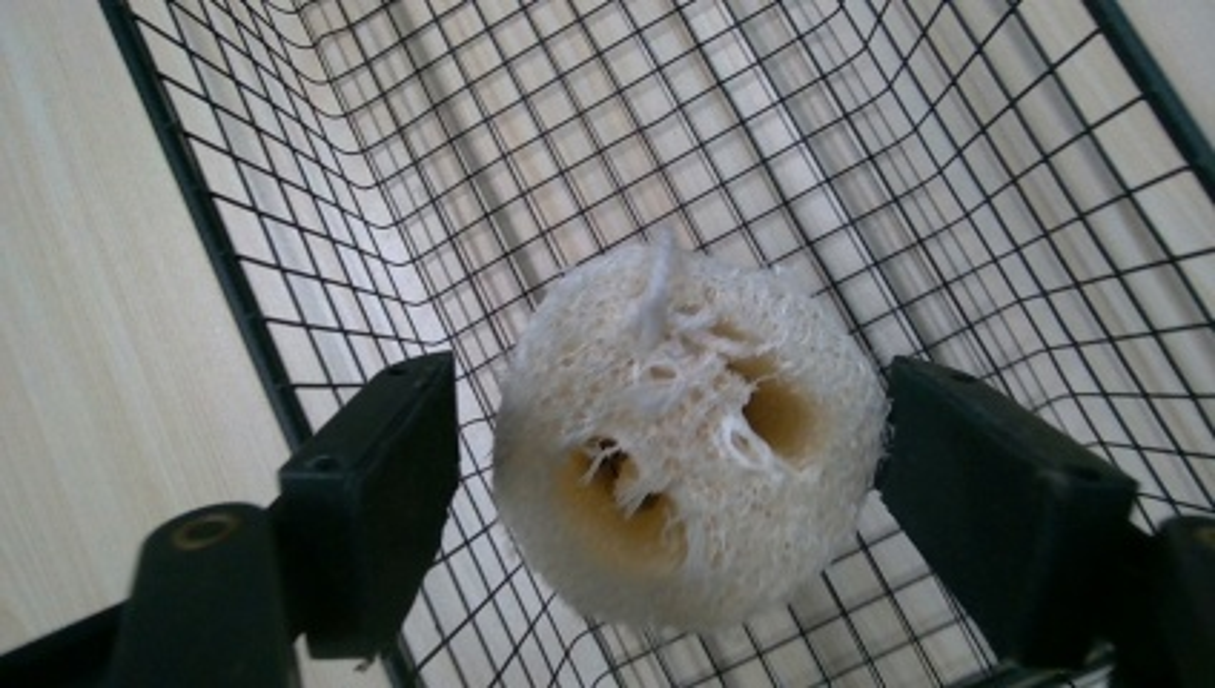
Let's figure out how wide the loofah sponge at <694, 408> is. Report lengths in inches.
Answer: About 1.9 in across.
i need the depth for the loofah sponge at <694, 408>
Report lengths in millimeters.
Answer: Somewhere near 78 mm.
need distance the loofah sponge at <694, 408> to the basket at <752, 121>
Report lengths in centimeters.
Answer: approx 12.4 cm
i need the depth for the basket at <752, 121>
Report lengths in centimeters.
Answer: About 17.6 cm.
